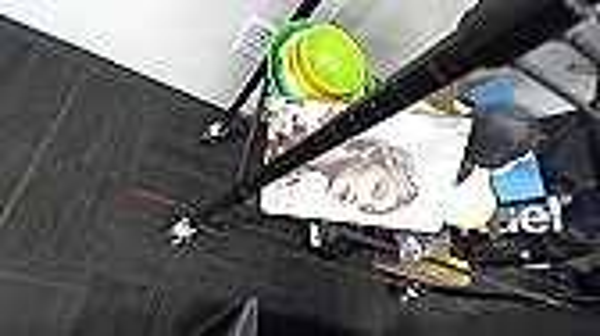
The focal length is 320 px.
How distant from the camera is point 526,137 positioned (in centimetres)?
41.4

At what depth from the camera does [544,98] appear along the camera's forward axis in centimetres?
64.5

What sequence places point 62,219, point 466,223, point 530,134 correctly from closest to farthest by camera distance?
point 530,134 → point 466,223 → point 62,219

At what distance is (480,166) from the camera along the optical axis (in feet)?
1.503

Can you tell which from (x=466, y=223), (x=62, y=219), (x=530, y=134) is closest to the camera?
(x=530, y=134)

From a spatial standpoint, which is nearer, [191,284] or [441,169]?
[441,169]

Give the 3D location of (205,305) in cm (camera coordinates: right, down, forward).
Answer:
(-26.8, 38.2, 94.7)

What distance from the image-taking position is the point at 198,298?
0.943 metres

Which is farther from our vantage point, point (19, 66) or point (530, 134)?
point (19, 66)

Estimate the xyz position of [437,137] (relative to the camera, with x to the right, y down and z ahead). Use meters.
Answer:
(0.186, -0.052, 0.420)

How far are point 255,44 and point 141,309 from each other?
752mm

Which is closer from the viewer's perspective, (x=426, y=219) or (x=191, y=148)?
(x=426, y=219)

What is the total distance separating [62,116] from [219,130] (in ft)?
1.414

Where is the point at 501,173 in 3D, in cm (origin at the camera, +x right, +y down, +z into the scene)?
(31.8, -0.5, 49.1)

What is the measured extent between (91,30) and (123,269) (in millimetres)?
628

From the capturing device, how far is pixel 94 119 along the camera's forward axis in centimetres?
92.6

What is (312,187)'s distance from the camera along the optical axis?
1.491 ft

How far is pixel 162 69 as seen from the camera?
2.883ft

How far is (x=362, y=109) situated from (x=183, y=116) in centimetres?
90.7

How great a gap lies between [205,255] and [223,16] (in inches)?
26.40

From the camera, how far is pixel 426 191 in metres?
0.445

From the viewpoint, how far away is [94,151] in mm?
908

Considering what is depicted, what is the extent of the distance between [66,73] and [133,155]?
0.299 metres
